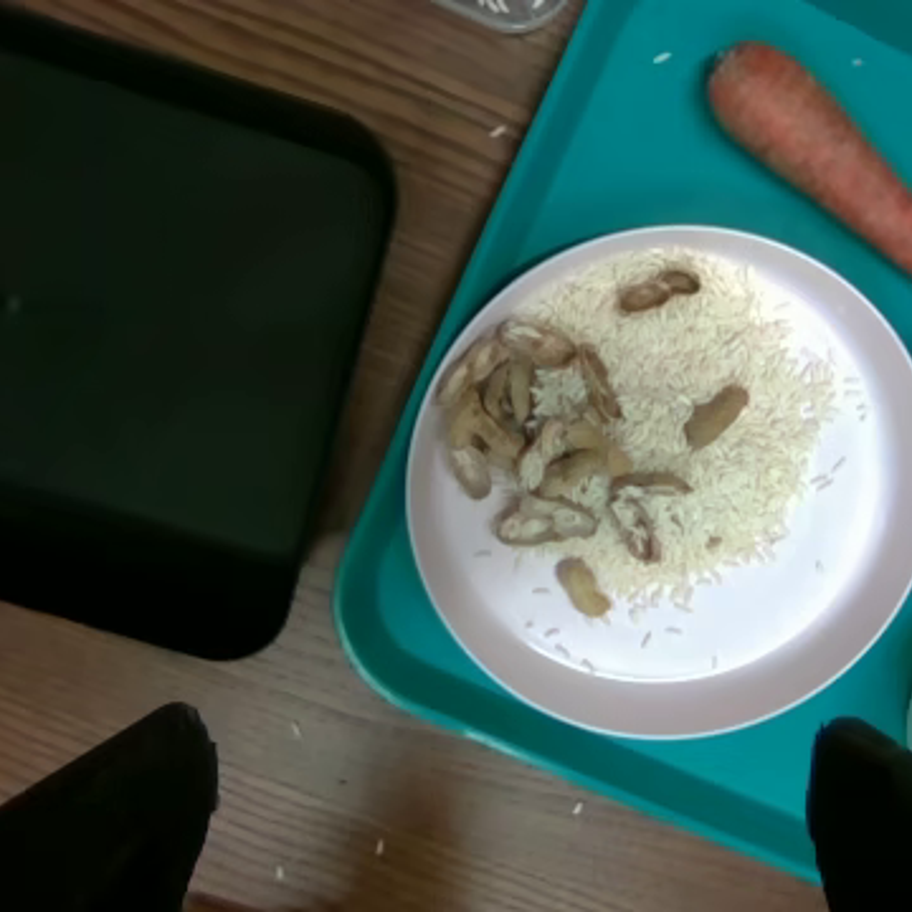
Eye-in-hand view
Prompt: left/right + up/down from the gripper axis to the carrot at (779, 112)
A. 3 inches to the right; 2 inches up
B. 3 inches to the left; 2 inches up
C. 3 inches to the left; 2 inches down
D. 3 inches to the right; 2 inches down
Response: A

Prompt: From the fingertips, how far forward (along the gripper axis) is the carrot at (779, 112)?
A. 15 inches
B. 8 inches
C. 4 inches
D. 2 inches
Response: B

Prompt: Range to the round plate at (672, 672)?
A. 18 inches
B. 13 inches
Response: B

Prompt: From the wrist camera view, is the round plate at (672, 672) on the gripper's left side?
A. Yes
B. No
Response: B

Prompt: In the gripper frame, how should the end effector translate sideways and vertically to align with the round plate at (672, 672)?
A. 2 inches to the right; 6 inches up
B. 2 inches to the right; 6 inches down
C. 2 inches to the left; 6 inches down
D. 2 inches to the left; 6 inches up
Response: B

